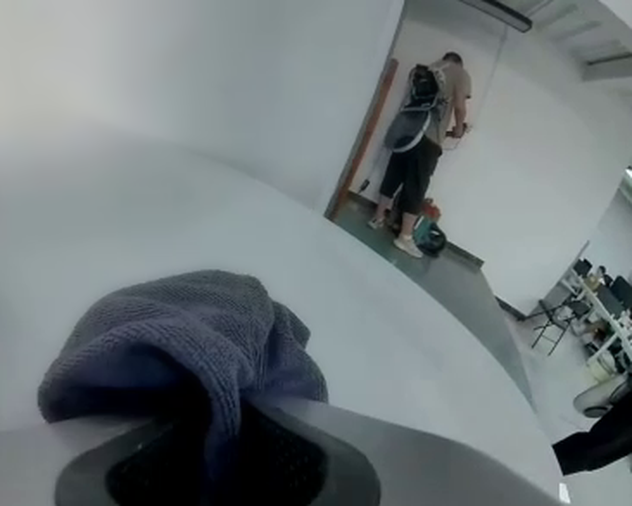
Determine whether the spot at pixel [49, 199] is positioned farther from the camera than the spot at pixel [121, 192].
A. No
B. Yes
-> A
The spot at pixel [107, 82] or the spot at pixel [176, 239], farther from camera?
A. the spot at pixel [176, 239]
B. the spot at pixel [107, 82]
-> B
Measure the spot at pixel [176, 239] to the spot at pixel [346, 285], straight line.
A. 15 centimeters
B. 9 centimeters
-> A
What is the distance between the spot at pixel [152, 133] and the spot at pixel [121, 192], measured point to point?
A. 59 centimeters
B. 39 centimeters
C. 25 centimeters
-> C
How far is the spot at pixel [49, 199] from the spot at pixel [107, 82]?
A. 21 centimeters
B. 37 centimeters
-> B
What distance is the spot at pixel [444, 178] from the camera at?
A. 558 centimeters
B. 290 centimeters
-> B
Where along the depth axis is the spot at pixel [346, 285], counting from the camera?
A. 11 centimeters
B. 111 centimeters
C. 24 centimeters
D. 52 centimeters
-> C
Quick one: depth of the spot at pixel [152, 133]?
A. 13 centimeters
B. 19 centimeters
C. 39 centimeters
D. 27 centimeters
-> C
